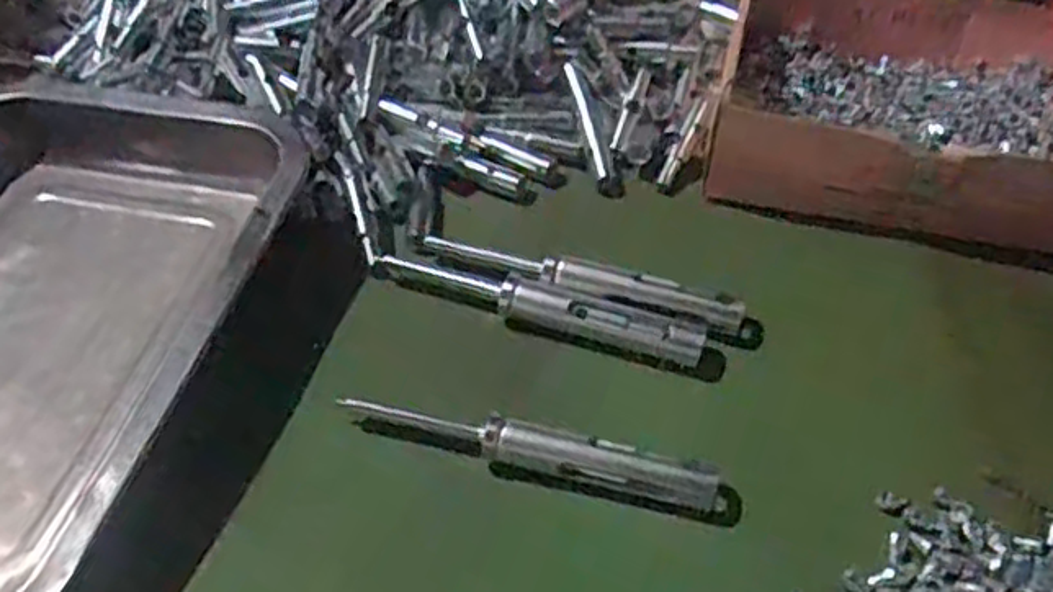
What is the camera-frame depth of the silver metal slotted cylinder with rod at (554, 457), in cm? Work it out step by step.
Edge pixels: (335, 401), (723, 496)
True size parallel to the image plane ~ 15.0 cm
Size in the image = sqrt((723 - 335)**2 + (496 - 401)**2) = 399 px
Focal length ~ 930 px
Depth = focal length * true size / size in the image = 930 * 15.0 / 399 = 35.0 cm
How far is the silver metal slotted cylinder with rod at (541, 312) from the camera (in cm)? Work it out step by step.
Edge pixels: (376, 258), (703, 351)
True size parallel to the image plane ~ 14.6 cm
Size in the image = sqrt((703 - 376)**2 + (351 - 258)**2) = 340 px
Depth = focal length * true size / size in the image = 930 * 14.6 / 340 = 39.9 cm
